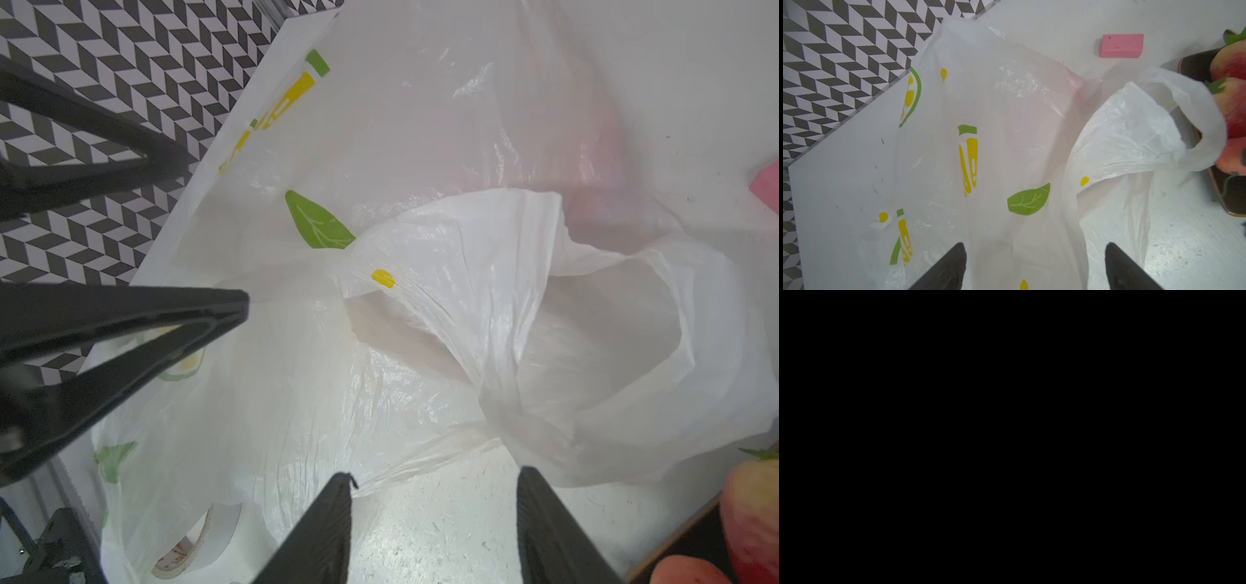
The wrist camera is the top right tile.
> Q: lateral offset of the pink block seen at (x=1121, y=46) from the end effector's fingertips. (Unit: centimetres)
Right by 15.9 cm.
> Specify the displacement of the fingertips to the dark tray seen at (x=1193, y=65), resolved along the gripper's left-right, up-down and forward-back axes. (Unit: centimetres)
Right by 24.4 cm, up by 9.1 cm and forward by 19.7 cm.
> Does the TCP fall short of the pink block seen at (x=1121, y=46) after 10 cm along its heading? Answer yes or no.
Yes.
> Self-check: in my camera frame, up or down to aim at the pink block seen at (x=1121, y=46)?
Up.
